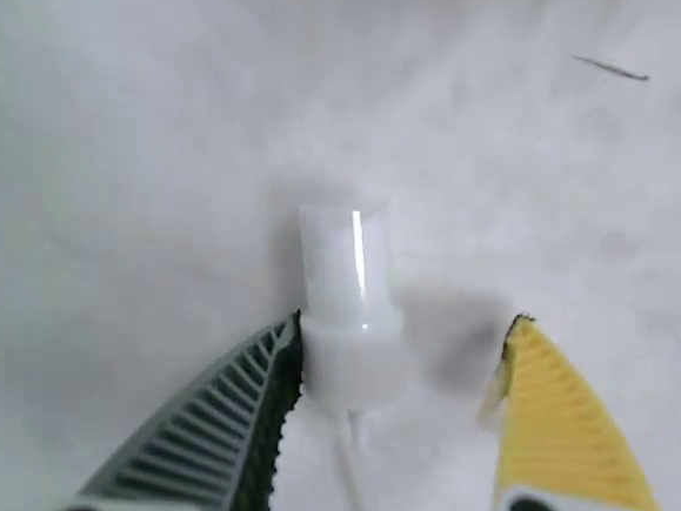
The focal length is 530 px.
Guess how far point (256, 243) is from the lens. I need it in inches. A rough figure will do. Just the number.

5

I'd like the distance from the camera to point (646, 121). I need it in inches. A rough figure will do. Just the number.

4

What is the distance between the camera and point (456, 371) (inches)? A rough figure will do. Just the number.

5

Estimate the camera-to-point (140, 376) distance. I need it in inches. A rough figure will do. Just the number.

5

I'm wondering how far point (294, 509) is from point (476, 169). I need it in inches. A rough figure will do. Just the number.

4

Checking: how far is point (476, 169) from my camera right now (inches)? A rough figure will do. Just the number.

5

